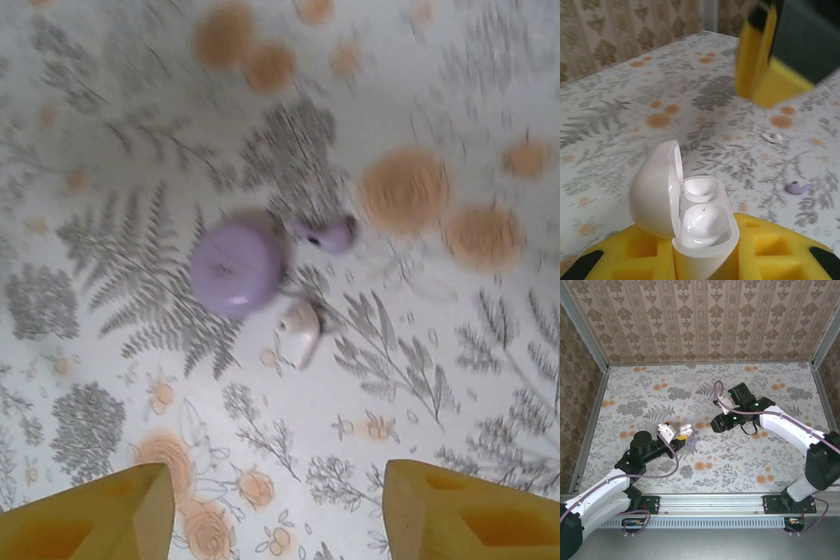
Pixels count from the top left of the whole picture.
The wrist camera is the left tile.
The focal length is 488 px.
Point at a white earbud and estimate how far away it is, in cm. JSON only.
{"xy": [297, 334], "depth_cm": 23.5}
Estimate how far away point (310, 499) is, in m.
0.232
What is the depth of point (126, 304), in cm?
29.0
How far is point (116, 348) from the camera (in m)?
0.290
